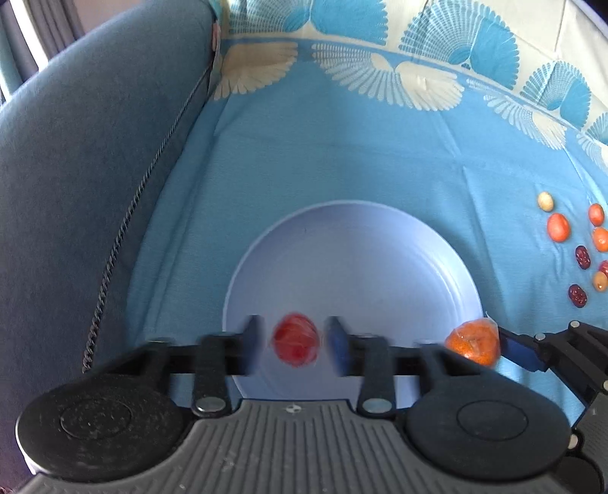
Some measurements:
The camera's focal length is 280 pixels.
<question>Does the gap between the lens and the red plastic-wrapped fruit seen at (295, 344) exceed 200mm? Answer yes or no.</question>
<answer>No</answer>
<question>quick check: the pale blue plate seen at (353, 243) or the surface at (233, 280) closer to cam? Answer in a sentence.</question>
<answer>Weighing the pale blue plate seen at (353, 243) against the surface at (233, 280) for camera distance, the nearer is the surface at (233, 280).</answer>
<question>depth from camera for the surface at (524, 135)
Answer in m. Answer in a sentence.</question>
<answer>The surface at (524, 135) has a depth from the camera of 0.335m.</answer>
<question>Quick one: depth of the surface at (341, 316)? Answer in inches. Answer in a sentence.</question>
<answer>The distance from the camera to the surface at (341, 316) is 8.1in.</answer>
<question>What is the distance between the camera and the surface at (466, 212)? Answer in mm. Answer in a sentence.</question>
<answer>The distance from the camera to the surface at (466, 212) is 260mm.</answer>
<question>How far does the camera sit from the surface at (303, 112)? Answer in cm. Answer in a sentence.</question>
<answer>Seen from the camera, the surface at (303, 112) lies at a depth of 32.2cm.</answer>
